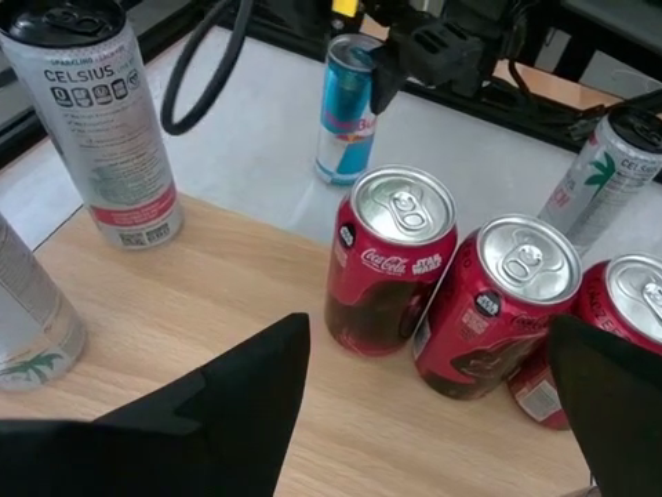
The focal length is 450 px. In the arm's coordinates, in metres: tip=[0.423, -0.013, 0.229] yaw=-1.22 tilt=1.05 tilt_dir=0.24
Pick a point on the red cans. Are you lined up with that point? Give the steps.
Red cans: at (392, 256)
Going straight down, the gripper lands at: (338, 494)
Offset right in the image ≈ 0.007 m
Offset up in the image ≈ 0.080 m
Image right, in the arm's axes = (cos(yaw), sin(yaw)) = (cos(-1.22), sin(-1.22)) = (0.344, -0.939)
Image up, in the arm's axes = (-sin(yaw), cos(yaw)) = (0.939, 0.344)
Move = offset right × image right + offset up × image up = 0.007 × (0.344, -0.939) + 0.080 × (0.939, 0.344) = (0.078, 0.021) m
New position = tip + move = (0.423, -0.013) + (0.078, 0.021) = (0.501, 0.008) m
Distance to move = √(0.078² + 0.021²) = 0.081 m
Lined up (within 0.02 m)? 0.081 ≥ 0.02, so no
